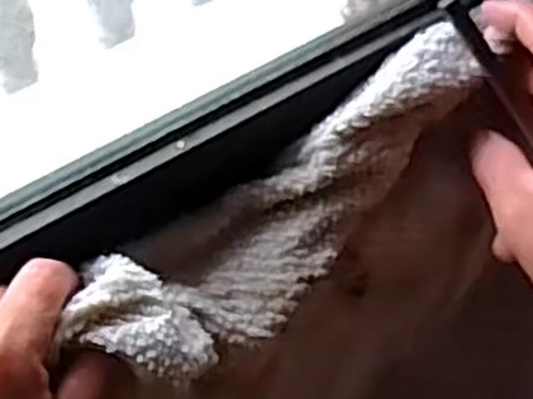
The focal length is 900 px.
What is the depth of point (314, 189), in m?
0.323
